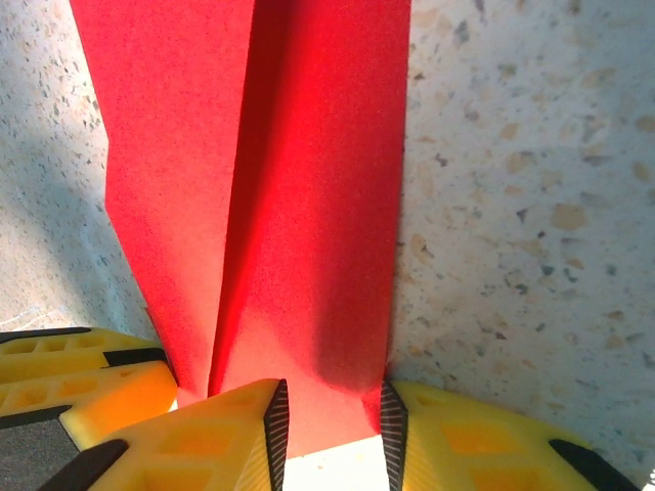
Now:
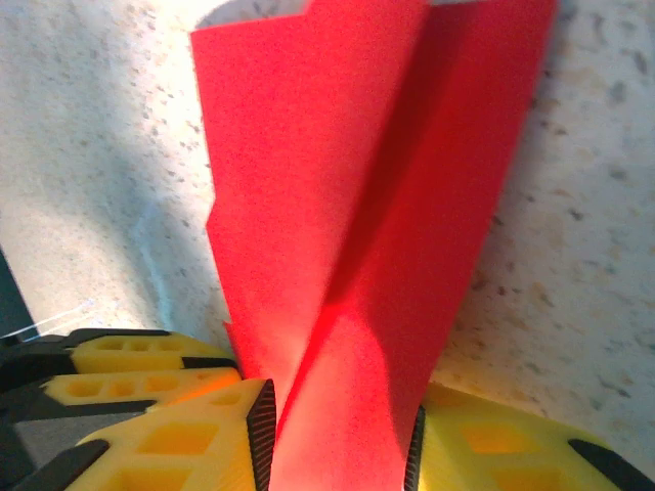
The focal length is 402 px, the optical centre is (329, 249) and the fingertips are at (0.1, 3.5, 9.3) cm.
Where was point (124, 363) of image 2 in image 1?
[35, 367]
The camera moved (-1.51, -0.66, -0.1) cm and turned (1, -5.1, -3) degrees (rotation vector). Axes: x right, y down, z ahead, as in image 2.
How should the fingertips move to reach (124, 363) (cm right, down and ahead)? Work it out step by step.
In image 1: (35, 367)
Lens distortion: small
Corrected for the turn = (35, 367) rotated by (-1, 5.1, 3) degrees = (80, 354)
Parallax in x = 80 − 124 = -44 px
Pixels from centre = 80 − 329 = -249 px
Depth = (focal length × move right − pixels from centre × move ahead) ÷ parallax = (402 × (-1.51) − (-249) × (-0.1)) ÷ (-44) = (-607.02 − 24.9) ÷ (-44) = -631.92 ÷ (-44) = 14.4 cm
Right of the camera = (x − centre x) × depth ÷ focal length = (124 − 329) × 14.4 ÷ 402 = -7.3 cm
Down from the camera = (y − centre y) × depth ÷ focal length = (363 − 249) × 14.4 ÷ 402 = 4.1 cm
From the fingertips = (right, down, depth) − fingertips = (-7.3, 4.1, 14.4) − (0.1, 3.5, 9.3) = (-7.4, 0.6, 5.1) cm
If I closed now, would that point be between the fingertips? no
